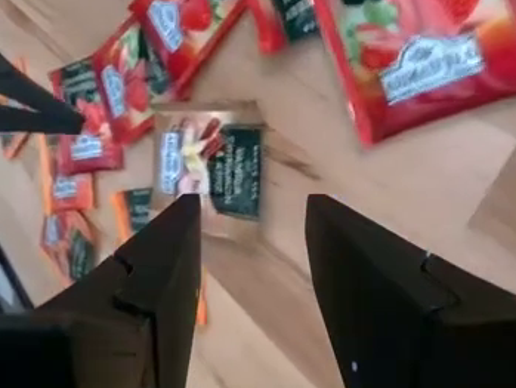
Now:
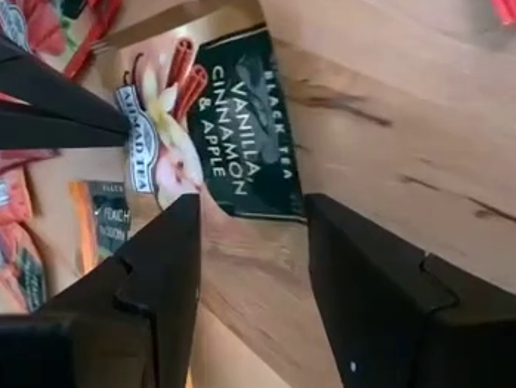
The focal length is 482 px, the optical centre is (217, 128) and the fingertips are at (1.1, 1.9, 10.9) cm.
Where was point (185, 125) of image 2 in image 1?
[205, 162]
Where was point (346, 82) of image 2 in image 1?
[302, 156]
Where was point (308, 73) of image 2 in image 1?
[285, 149]
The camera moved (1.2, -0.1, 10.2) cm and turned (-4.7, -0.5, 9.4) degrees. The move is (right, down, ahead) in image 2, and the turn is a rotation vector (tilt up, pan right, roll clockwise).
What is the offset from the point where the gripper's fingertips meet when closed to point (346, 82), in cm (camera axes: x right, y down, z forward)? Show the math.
Match in image 1: (302, 156)
Lens distortion: small
Without the rotation = (302, 156) rotated by (4.7, 0.5, -9.4) degrees = (307, 102)
Parallax in x = 307 - 346 = -39 px
Pixels from centre = 307 - 217 = 90 px
Depth = (focal length · move right - pixels from centre · move ahead) / parallax = (482 · 1.2 - 90 · 10.2) / (-39) = (578.4 - 918) / (-39) = -339.6 / (-39) = 8.7 cm
Right of the camera = (x - centre x) · depth / focal length = (346 - 217) · 8.7 / 482 = 2.3 cm
Down from the camera = (y - centre y) · depth / focal length = (82 - 128) · 8.7 / 482 = -0.8 cm
Offset = (right, down, depth) - fingertips = (2.3, -0.8, 8.7) - (1.1, 1.9, 10.9) = (1.2, -2.7, -2.2) cm
Between the fingers? no
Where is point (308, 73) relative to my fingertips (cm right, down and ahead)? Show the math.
Match in image 1: (285, 149)
Lens distortion: small
Without the rotation = (285, 149) rotated by (4.7, 0.5, -9.4) degrees = (289, 98)
Parallax in y = 98 - 73 = 25 px
Pixels from centre = 98 - 128 = -30 px
Depth = (focal length · move down - pixels from centre · move ahead) / parallax = (482 · (-0.1) - (-30) · 10.2) / 25 = (-48.2 - (-306)) / 25 = 257.8 / 25 = 10.3 cm
Right of the camera = (x - centre x) · depth / focal length = (308 - 217) · 10.3 / 482 = 1.9 cm
Down from the camera = (y - centre y) · depth / focal length = (73 - 128) · 10.3 / 482 = -1.2 cm
Offset = (right, down, depth) - fingertips = (1.9, -1.2, 10.3) - (1.1, 1.9, 10.9) = (0.8, -3.1, -0.6) cm
Between the fingers? no
